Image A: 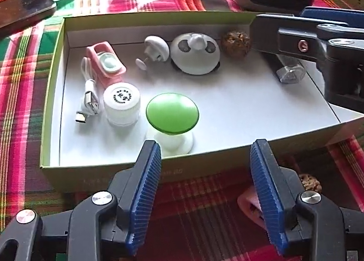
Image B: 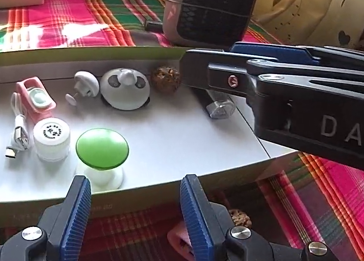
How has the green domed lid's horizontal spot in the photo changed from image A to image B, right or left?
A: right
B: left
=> B
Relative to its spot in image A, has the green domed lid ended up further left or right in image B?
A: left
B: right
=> A
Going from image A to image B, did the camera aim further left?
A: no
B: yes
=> A
